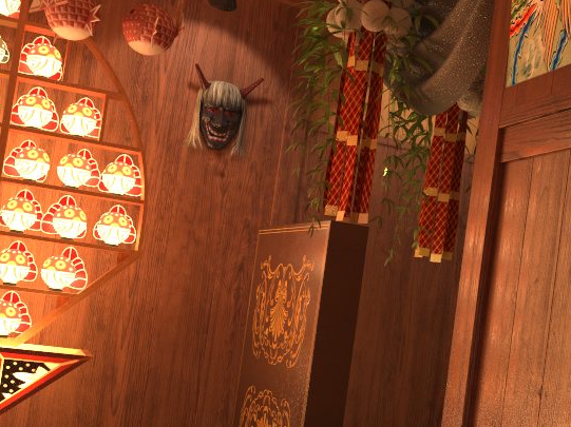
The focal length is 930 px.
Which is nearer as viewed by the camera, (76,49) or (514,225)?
(514,225)

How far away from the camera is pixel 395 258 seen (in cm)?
511

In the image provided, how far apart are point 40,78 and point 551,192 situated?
2.47 meters

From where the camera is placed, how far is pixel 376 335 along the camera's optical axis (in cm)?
505

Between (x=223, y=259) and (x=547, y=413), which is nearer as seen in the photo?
(x=547, y=413)

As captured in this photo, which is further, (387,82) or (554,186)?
(387,82)

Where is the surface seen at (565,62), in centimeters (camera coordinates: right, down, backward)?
(70, -38, -231)

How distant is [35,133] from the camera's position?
403 centimetres

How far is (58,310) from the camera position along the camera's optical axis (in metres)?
4.01

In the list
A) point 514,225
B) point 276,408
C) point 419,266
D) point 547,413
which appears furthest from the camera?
point 419,266

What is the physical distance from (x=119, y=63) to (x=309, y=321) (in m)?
2.05

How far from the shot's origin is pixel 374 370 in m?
5.04

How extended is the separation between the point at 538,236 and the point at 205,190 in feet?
8.91

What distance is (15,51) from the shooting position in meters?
4.03

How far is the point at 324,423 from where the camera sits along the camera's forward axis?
10.6 ft

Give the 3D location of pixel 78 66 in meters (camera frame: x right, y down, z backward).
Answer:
(-1.00, -0.71, -4.71)

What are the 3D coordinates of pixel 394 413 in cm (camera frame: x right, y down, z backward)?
(60, 110, -506)

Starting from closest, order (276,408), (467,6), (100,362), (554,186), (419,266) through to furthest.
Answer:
(554,186), (467,6), (276,408), (100,362), (419,266)

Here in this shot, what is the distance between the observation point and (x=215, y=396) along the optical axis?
4.80 metres

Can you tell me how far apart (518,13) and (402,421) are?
3021mm

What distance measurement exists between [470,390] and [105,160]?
2.70 meters

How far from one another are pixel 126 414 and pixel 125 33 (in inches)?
74.3

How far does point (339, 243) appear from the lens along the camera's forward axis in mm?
3282
